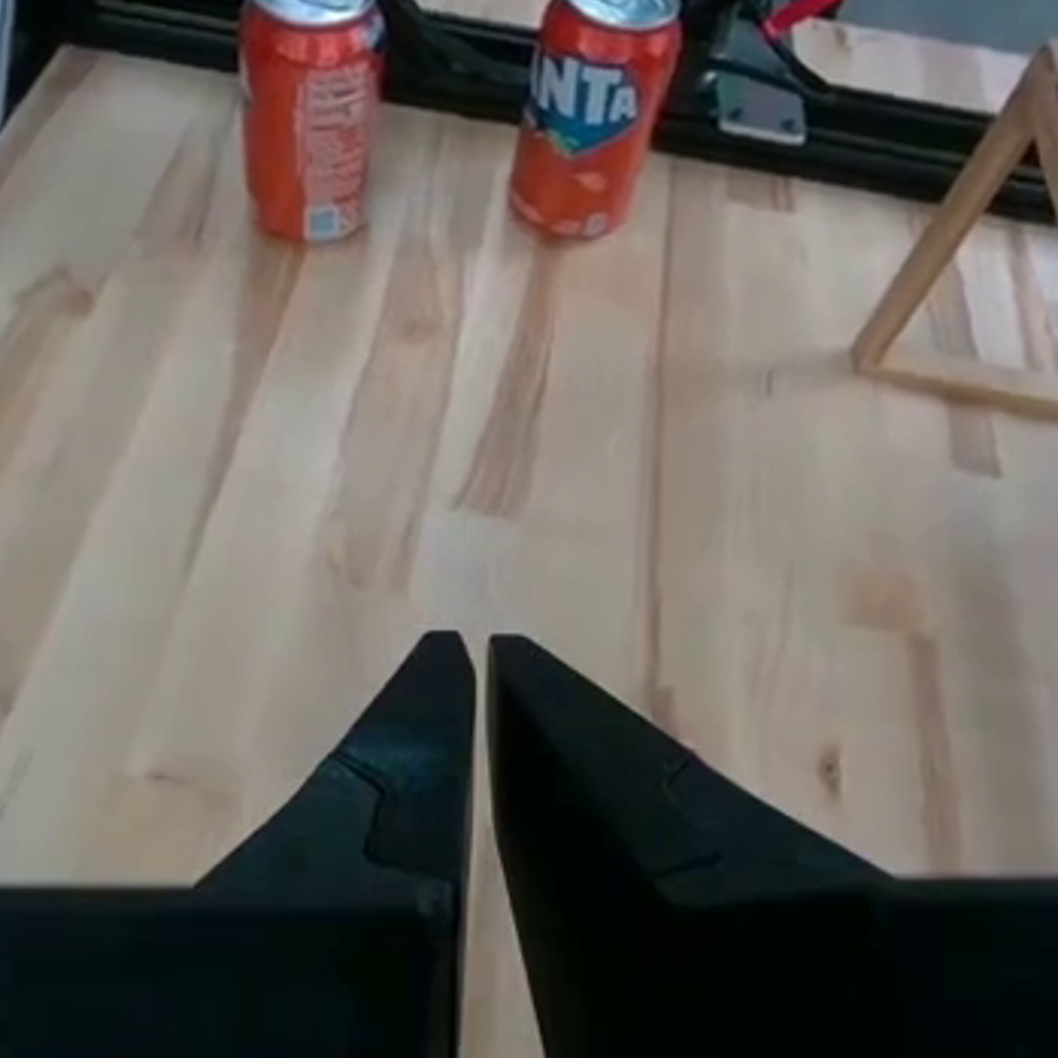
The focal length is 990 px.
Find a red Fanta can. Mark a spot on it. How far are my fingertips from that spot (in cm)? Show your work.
Where the fingertips would meet: at (499, 683), depth ≈ 10.9 cm
Red Fanta can: at (607, 34), depth ≈ 43.3 cm
Ahead = object depth - fingertip depth = 43.3 - 10.9 = 32.4 cm
Right of the fingertips ≈ 8.0 cm
Down from the fingertips ≈ -23.0 cm
Total distance = √(ahead² + right² + down²) = √(32.4² + 8.0² + (-23.0)²) = 40.5 cm
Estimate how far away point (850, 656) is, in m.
0.401
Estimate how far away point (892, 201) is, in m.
0.571
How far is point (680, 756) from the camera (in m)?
0.077
